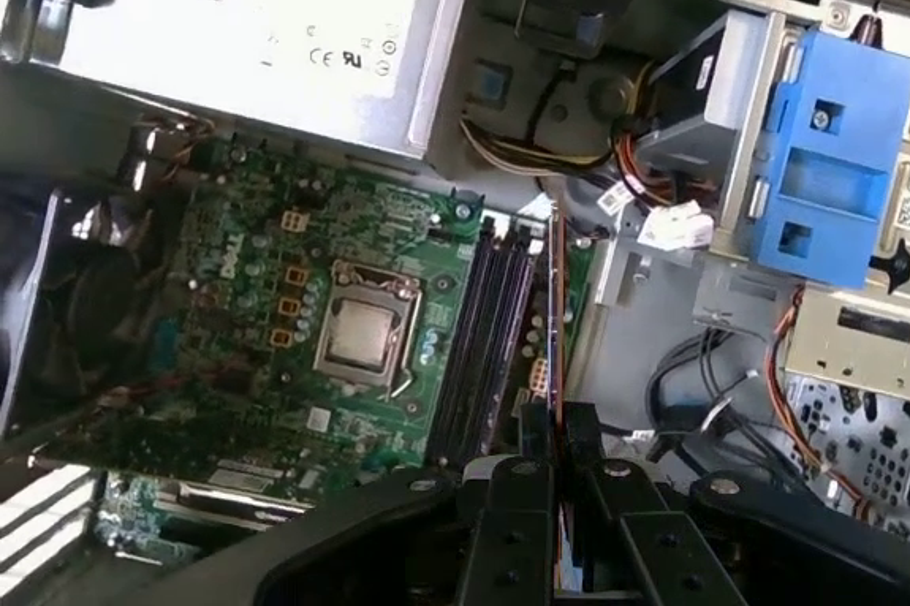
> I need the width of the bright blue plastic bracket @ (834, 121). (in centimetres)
4.1 centimetres
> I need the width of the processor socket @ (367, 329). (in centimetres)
5.0 centimetres
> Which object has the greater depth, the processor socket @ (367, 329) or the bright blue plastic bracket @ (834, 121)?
the processor socket
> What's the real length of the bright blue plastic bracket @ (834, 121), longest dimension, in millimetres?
81 millimetres
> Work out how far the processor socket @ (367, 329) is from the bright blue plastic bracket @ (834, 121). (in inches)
10.1 inches
